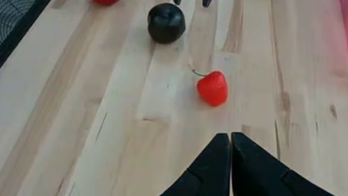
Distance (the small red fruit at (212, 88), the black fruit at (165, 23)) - 12 cm
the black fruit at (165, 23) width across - 5 cm
